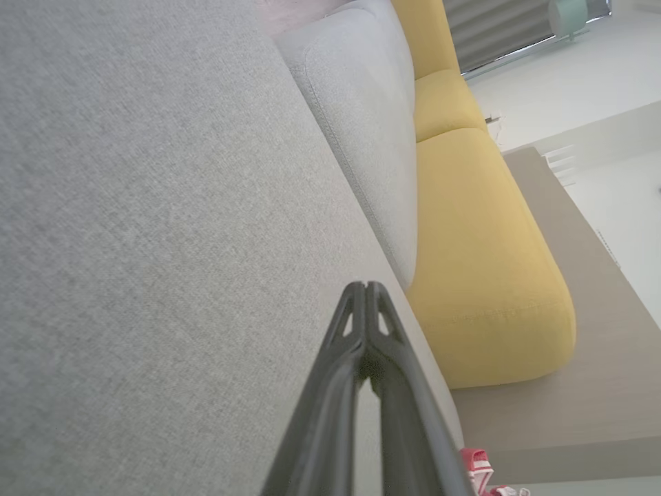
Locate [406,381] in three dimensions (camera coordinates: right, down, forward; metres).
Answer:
(0.015, 0.027, 0.065)

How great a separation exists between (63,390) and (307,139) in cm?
29.1

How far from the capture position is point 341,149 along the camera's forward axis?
0.592 metres

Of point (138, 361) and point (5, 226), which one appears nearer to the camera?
point (5, 226)

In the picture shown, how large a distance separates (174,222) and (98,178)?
0.037m

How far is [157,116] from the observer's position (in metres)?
0.186

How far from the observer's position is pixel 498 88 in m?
2.569

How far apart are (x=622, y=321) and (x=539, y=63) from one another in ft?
8.656

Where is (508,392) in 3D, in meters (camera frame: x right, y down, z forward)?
(0.482, 0.392, 0.846)

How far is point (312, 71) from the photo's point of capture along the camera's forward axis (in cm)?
55.6

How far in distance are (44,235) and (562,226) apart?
1.468m

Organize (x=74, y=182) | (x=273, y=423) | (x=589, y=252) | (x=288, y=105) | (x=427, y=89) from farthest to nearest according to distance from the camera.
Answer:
(x=427, y=89), (x=589, y=252), (x=288, y=105), (x=273, y=423), (x=74, y=182)

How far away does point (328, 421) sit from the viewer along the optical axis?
60 mm

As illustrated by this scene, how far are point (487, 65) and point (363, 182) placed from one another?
3.394m

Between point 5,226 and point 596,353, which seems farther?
point 596,353

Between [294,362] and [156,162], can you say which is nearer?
[156,162]

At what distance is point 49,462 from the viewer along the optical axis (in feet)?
0.374

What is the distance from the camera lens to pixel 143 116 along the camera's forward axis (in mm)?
179

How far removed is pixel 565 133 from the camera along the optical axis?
1.676 meters

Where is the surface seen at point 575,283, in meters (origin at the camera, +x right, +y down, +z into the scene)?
(0.788, 0.113, 0.993)

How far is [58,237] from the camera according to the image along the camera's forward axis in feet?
0.436

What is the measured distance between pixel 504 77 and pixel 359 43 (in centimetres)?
250.1

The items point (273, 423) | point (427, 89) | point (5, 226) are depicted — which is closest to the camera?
point (5, 226)
